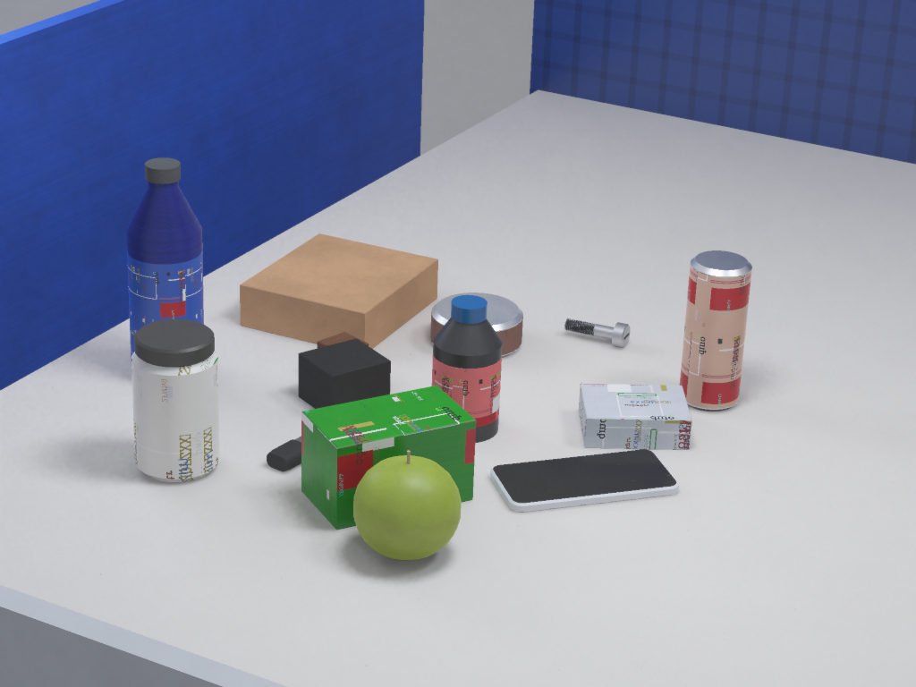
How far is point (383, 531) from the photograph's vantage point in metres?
1.524

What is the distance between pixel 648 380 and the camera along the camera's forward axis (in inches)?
73.31

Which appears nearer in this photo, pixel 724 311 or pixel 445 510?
pixel 445 510

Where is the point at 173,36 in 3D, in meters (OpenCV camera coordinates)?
(-0.305, -0.330, 2.218)

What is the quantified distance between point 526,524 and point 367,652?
221 mm

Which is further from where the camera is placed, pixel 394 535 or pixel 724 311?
pixel 724 311

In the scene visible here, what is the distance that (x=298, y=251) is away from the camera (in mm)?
1999

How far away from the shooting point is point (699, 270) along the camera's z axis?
1.760m

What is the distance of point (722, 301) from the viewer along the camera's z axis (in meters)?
1.761

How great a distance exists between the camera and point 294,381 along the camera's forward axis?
6.021ft

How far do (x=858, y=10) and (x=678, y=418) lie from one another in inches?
33.36

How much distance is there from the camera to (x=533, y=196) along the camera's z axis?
89.88 inches

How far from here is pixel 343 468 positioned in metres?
1.577

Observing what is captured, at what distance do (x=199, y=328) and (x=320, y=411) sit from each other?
12.1 centimetres

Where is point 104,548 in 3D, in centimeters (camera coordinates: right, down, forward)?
(-26.7, 15.5, 156.0)

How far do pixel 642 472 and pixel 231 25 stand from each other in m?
0.877

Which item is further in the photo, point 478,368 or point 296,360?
point 296,360
